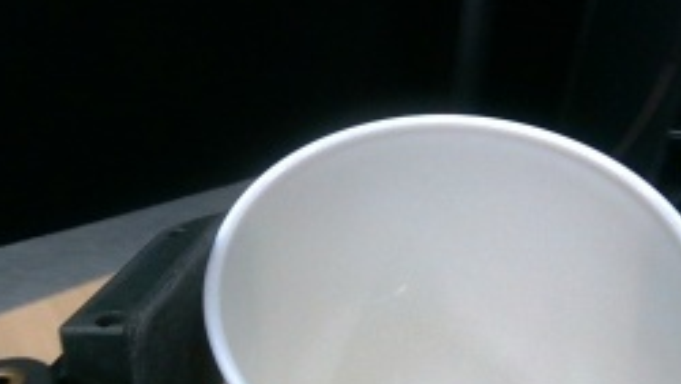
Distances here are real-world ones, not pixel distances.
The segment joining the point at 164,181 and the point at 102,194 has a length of 118 mm.
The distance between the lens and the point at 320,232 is 97 mm.
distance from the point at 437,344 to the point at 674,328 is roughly 58 mm
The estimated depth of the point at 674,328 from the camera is 76 mm.
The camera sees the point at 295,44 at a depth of 1234 mm.
